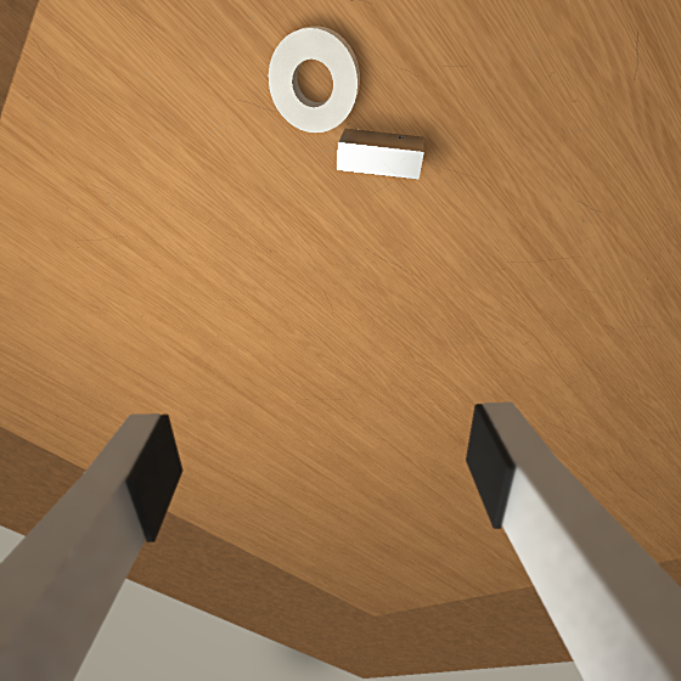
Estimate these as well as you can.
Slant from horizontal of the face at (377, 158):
0 deg
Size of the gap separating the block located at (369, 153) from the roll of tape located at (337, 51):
7 millimetres
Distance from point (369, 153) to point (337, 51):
73 millimetres
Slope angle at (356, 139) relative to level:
89 deg
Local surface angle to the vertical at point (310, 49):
90 deg
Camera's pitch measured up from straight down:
41 deg
